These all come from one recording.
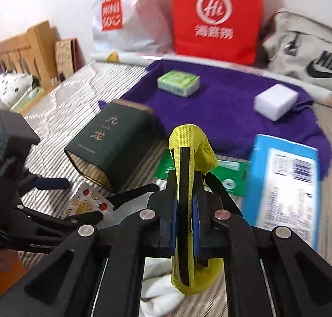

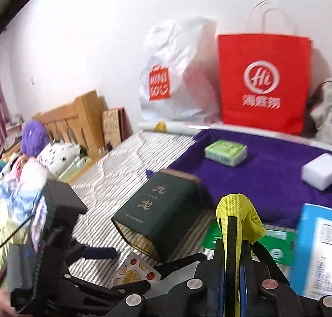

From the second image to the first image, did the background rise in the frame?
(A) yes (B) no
(A)
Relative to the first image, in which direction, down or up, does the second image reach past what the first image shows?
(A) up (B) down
(A)
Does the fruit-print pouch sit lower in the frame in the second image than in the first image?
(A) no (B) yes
(B)
